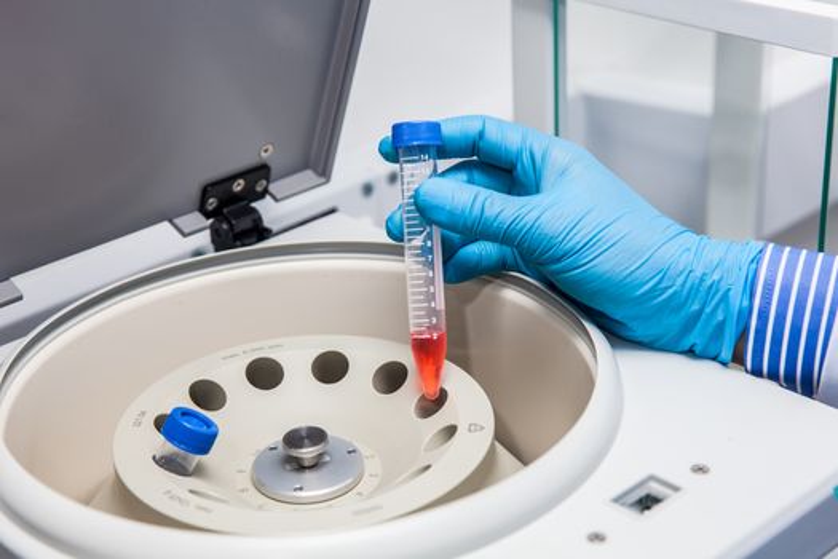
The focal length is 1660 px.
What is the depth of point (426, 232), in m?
0.76
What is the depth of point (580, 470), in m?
0.63
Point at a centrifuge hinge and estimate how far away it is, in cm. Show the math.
Location: (237, 208)
Edge pixels: (222, 249), (251, 168)
Size in pixels = √((251 − 222)² + (249 − 168)²) = 86 px
Actual size ≈ 4.4 cm
Depth = focal length × actual size ÷ size in pixels = 1660 × 4.4 ÷ 86 = 84.9 cm
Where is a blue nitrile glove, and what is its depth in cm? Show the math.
Location: (583, 238)
Edge pixels: (385, 139), (746, 318)
Size in pixels = √((746 − 385)² + (318 − 139)²) = 403 px
Actual size ≈ 18.0 cm
Depth = focal length × actual size ÷ size in pixels = 1660 × 18.0 ÷ 403 = 74.1 cm
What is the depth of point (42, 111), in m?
0.73
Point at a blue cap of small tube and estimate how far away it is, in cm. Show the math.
Location: (190, 430)
Edge pixels: (166, 420), (214, 441)
Size in pixels = √((214 − 166)² + (441 − 420)²) = 52 px
Actual size ≈ 2.2 cm
Depth = focal length × actual size ÷ size in pixels = 1660 × 2.2 ÷ 52 = 70.2 cm
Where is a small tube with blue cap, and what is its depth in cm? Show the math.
Location: (423, 253)
Edge pixels: (414, 122), (430, 396)
Size in pixels = √((430 − 414)² + (396 − 122)²) = 274 px
Actual size ≈ 12.3 cm
Depth = focal length × actual size ÷ size in pixels = 1660 × 12.3 ÷ 274 = 74.5 cm
